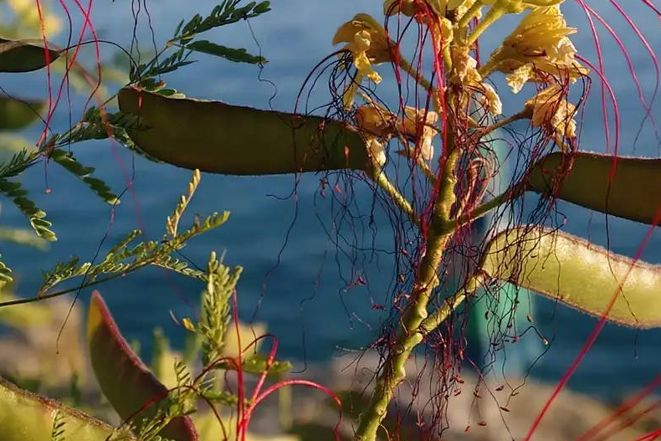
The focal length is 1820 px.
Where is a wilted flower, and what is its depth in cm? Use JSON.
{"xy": [537, 51], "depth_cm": 55.6}
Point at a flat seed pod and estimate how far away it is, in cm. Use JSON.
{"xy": [654, 182], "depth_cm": 53.6}
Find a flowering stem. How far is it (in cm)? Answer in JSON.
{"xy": [403, 339], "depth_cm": 51.7}
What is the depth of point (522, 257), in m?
0.57
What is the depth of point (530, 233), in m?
0.56
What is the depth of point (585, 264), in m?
0.58
